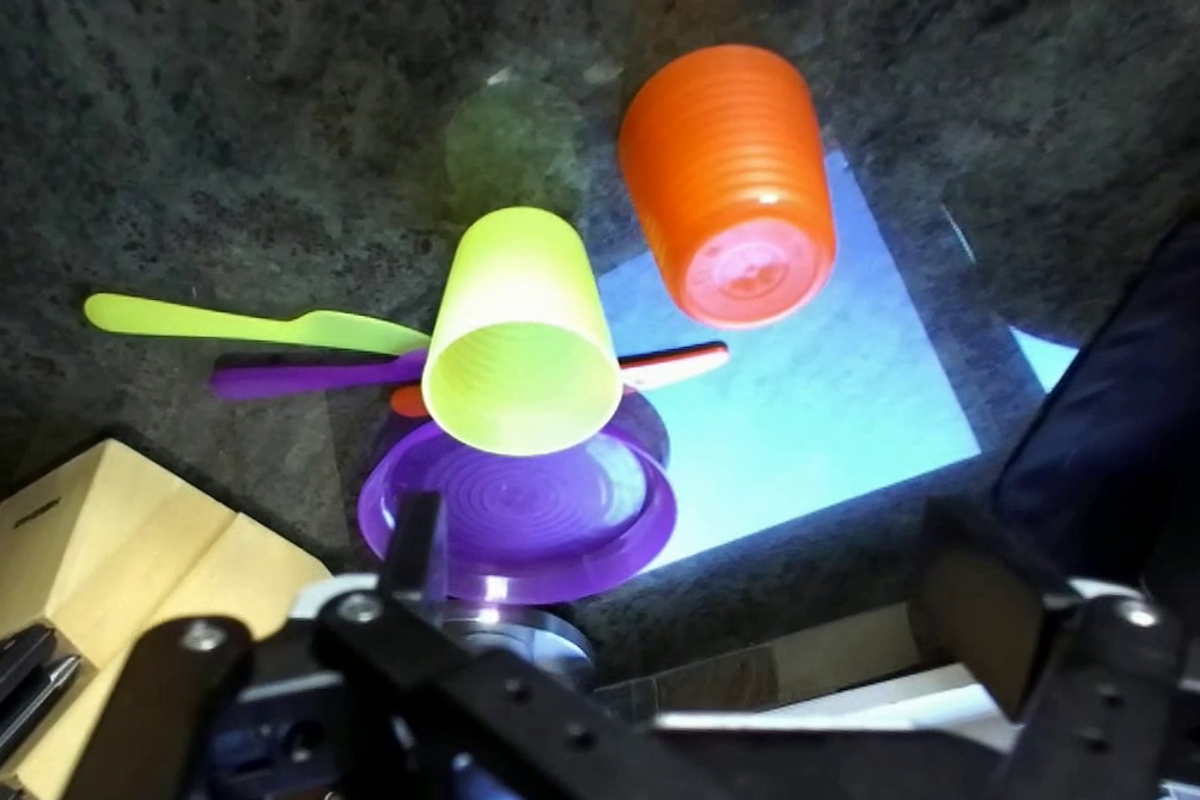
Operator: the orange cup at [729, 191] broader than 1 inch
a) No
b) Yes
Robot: b
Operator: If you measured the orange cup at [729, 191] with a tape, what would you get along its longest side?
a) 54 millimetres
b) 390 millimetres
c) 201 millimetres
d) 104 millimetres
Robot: d
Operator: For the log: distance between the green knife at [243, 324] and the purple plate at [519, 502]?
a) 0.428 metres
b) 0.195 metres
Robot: b
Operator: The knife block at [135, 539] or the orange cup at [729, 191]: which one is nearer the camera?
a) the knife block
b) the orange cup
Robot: b
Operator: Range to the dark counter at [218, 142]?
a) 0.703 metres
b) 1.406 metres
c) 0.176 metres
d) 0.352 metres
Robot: d
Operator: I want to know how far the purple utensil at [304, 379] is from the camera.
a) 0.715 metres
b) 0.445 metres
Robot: b
